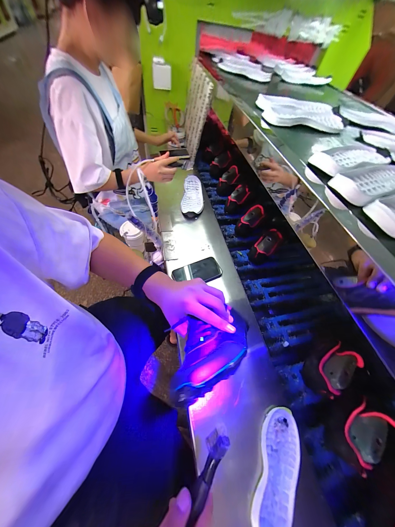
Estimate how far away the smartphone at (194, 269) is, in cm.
60.1
